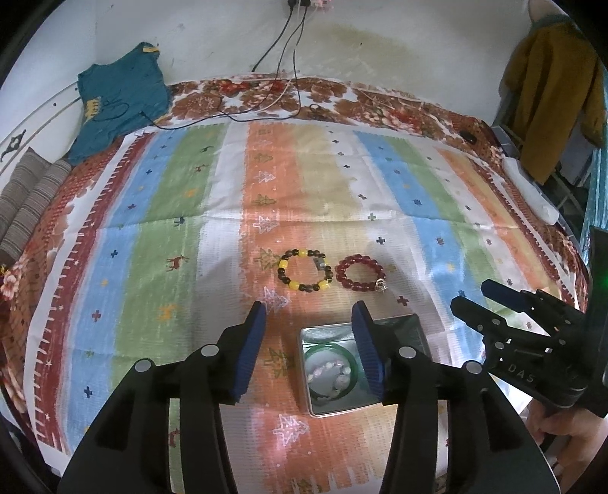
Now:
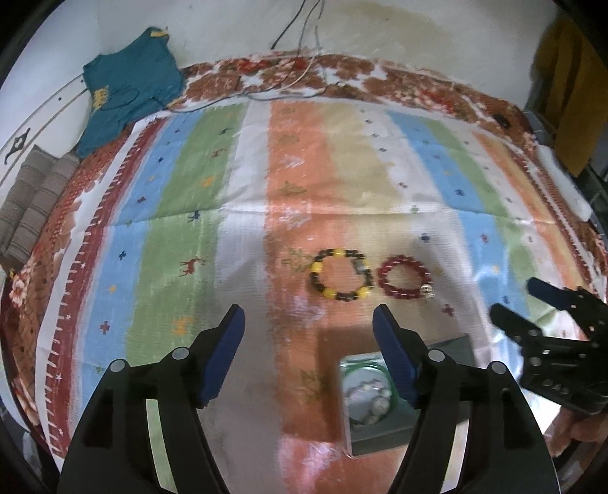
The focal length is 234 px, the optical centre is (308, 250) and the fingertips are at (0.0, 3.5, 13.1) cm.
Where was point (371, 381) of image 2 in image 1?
[333, 360]
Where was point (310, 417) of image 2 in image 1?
[278, 389]
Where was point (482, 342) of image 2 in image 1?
[437, 329]
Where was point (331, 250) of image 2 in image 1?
[296, 250]
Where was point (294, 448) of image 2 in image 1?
[265, 418]
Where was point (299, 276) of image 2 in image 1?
[268, 271]
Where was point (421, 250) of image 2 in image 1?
[376, 250]
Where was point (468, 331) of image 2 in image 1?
[421, 319]
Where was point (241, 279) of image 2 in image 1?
[219, 273]
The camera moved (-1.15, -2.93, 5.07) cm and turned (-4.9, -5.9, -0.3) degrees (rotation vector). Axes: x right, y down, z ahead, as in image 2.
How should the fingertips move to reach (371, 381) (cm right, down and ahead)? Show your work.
Same point in image 1: (333, 360)
Lens distortion: too large to triangulate
Depth by eye ~ 21.1 cm
Right of the camera ~ 6.7 cm
Down from the camera ~ 13.7 cm
From the fingertips = (right, down, depth) - fingertips = (6.7, 13.7, 21.1) - (0.0, 3.5, 13.1) = (6.7, 10.2, 8.0) cm
Between the fingers? no
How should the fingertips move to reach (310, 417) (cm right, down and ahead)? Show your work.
Same point in image 1: (278, 389)
Lens distortion: too large to triangulate
Depth by eye ~ 18.7 cm
Right of the camera ~ 0.2 cm
Down from the camera ~ 16.3 cm
From the fingertips = (right, down, depth) - fingertips = (0.2, 16.3, 18.7) - (0.0, 3.5, 13.1) = (0.2, 12.8, 5.6) cm
Between the fingers? no
